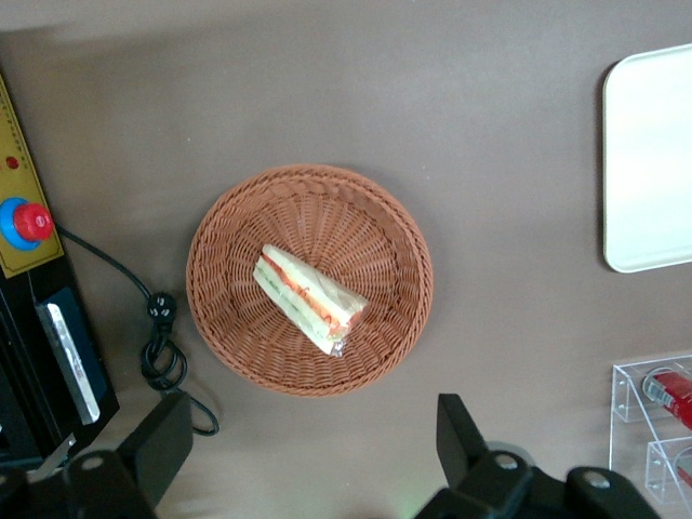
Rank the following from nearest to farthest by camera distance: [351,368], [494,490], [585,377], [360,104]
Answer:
[494,490]
[360,104]
[351,368]
[585,377]

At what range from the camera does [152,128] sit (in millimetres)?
498

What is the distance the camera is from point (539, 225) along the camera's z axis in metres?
0.544

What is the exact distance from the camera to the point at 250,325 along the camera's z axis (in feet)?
1.837

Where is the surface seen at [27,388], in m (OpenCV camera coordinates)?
(-0.337, 0.130, 0.437)

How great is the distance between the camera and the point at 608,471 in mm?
97

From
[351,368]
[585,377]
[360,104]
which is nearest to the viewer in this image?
[360,104]

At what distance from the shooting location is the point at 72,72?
47.9 centimetres

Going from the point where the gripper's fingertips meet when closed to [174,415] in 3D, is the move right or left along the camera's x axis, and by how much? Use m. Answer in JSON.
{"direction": "left", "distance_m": 0.043}

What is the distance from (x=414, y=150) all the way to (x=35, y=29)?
1.473 ft

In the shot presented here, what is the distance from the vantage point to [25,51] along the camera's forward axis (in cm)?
47.2

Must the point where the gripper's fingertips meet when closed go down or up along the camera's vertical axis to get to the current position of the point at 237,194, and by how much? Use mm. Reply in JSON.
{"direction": "up", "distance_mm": 132}

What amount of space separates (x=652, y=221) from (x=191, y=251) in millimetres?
581

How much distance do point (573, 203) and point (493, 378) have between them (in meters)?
0.267

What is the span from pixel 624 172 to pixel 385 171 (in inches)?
11.83

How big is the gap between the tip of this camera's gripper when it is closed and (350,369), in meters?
0.397

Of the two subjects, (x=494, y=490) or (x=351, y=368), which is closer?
(x=494, y=490)

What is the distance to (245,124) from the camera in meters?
0.499

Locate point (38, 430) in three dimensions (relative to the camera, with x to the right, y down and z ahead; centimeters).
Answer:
(-33.0, 17.6, 44.3)

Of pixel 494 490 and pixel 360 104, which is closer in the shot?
pixel 494 490

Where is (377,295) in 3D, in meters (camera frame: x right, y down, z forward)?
(0.038, 0.040, 0.550)

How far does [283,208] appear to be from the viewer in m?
0.516

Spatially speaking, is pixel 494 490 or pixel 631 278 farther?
pixel 631 278

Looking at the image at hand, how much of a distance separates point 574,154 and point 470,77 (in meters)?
0.163

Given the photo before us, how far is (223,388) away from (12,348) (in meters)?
0.258

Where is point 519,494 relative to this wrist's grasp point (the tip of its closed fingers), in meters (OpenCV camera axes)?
(0.050, -0.001, -0.070)

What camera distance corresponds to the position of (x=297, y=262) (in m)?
0.498
